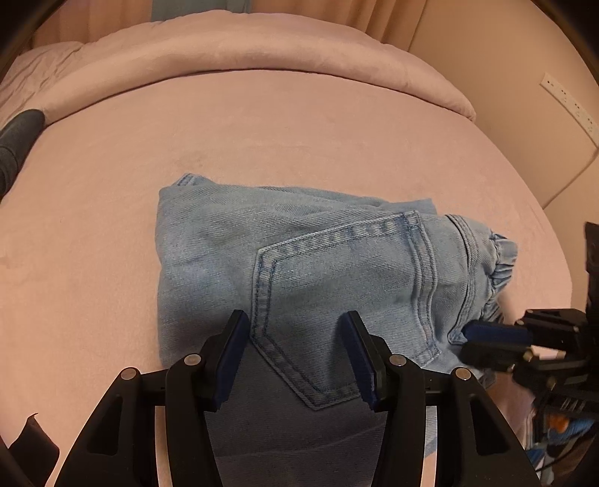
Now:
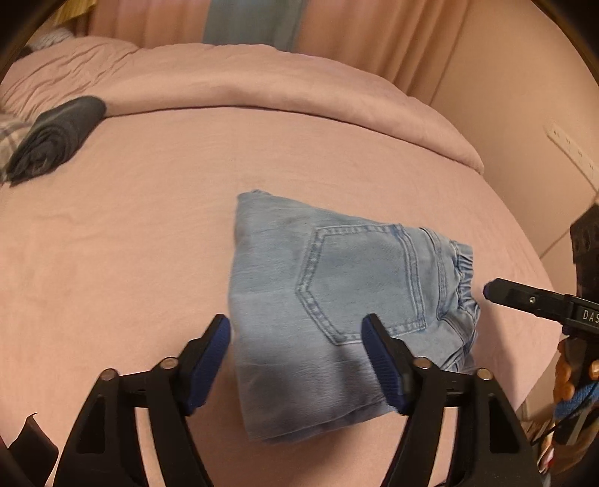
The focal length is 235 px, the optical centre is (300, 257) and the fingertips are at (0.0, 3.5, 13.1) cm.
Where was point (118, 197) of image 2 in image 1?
[47, 215]
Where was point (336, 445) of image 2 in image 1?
out of view
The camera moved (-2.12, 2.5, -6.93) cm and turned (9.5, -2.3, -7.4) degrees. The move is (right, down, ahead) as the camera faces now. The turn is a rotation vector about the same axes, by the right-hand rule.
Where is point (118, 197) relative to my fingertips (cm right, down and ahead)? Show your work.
Same point in image 1: (47, 215)
Lens distortion: too large to triangulate
Estimated depth ≈ 19.7 cm
Right of the camera ≈ -20.4 cm
Down from the camera ≈ -6.7 cm
From the fingertips = (right, down, depth) - fingertips = (-20.4, -6.7, 19.7) - (0.0, 3.5, 13.1) = (-20.4, -10.2, 6.6) cm
Is that point where the fingertips would close? no
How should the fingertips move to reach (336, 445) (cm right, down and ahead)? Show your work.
Same point in image 1: out of view, so can't triangulate
Estimated depth ≈ 12.2 cm
Right of the camera ≈ 2.5 cm
Down from the camera ≈ 13.1 cm
From the fingertips = (right, down, depth) - fingertips = (2.5, 13.1, 12.2) - (0.0, 3.5, 13.1) = (2.5, 9.6, -0.9) cm
Is that point where the fingertips would close? no
